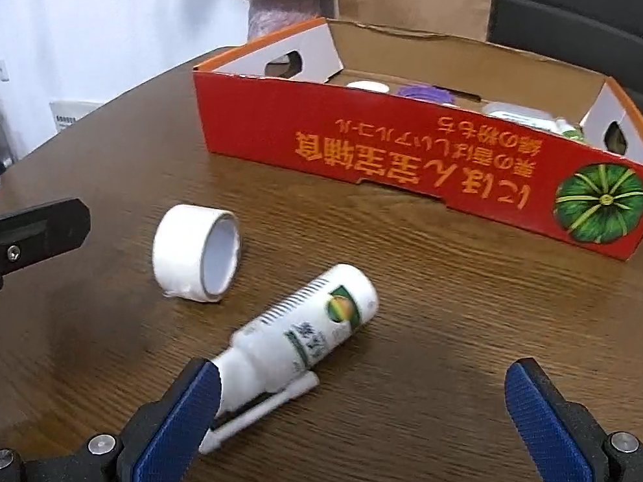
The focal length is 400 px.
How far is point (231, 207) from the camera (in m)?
0.241
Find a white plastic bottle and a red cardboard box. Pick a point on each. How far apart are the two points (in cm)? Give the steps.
White plastic bottle: pixel (273, 352), depth ≈ 13.8 cm
Red cardboard box: pixel (583, 194), depth ≈ 20.4 cm
Difference in the image plane ≈ 17.4 cm
Depth difference = 20.4 − 13.8 = 6.6 cm
Distance = √(difference in the image plane² + depth difference²) = √(17.4² + 6.6²) = 18.6 cm
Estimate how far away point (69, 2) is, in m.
0.614
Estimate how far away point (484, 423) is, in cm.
14.5
